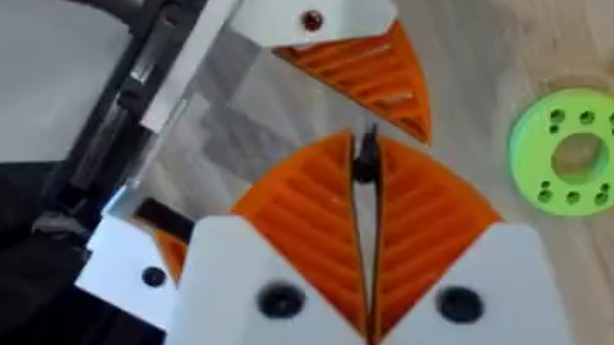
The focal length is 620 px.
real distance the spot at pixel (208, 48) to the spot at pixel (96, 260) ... 4 in
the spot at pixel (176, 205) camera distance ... 19 in
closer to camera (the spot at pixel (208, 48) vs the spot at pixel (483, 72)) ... the spot at pixel (208, 48)
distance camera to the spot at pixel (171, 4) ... 9 in
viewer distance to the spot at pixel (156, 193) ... 19 in
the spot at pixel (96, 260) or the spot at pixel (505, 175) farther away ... the spot at pixel (505, 175)
